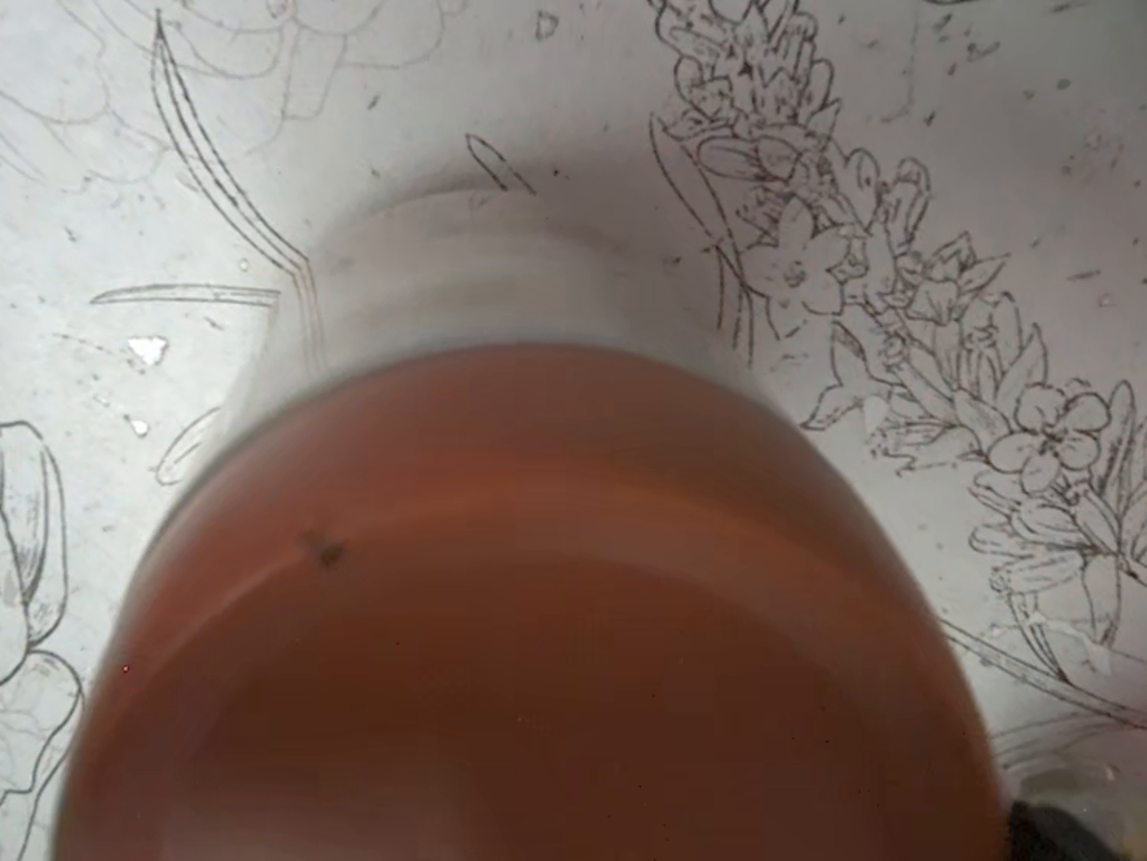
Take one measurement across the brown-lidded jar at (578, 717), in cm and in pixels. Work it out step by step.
Physical size ~ 7.2 cm
Endpoints: (82, 717), (979, 717)
Apparent size = 979 - 82 = 897 px
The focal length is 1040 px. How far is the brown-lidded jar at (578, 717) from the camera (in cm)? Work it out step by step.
Distance = focal length * physical size / apparent size = 1040 * 7.2 / 897 = 8.3 cm
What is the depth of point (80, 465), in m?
0.195
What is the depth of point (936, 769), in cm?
8.5
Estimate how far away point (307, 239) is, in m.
0.187
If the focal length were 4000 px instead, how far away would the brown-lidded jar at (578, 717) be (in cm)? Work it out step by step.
Distance = focal length * physical size / apparent size = 4000 * 7.2 / 897 = 32.1 cm
